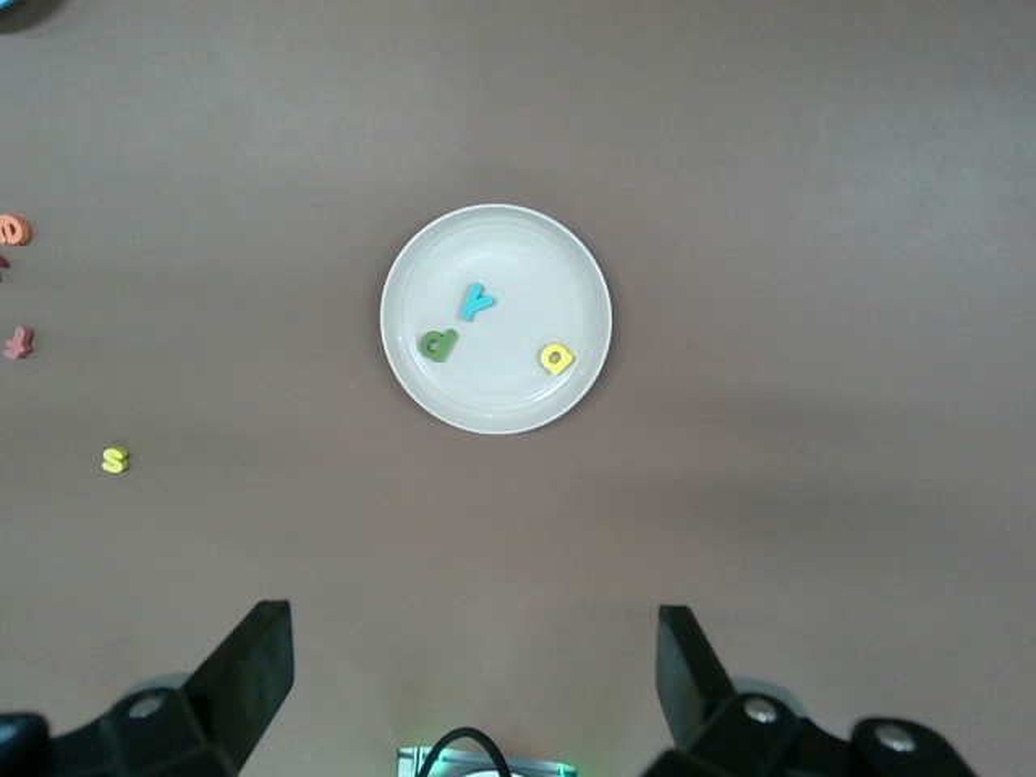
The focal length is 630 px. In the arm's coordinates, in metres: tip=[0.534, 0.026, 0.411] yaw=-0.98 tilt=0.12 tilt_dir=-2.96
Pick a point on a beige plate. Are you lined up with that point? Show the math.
Beige plate: pixel (494, 245)
Where the gripper would land: (525, 356)
Error right in the picture ≈ -0.026 m
Error up in the picture ≈ 0.098 m
Picture right, in the arm's axes = (cos(yaw), sin(yaw)) = (cos(-0.98), sin(-0.98)) = (0.557, -0.830)
Picture up, in the arm's axes = (-sin(yaw), cos(yaw)) = (0.830, 0.557)
Move = error right · picture right + error up · picture up = -0.026 · (0.557, -0.830) + 0.098 · (0.830, 0.557) = (0.067, 0.076) m
New position = tip + move = (0.534, 0.026) + (0.067, 0.076) = (0.601, 0.102) m
Length of the move = √(0.067² + 0.076²) = 0.101 m
Lined up (within 0.02 m)? 0.101 ≥ 0.02, so no
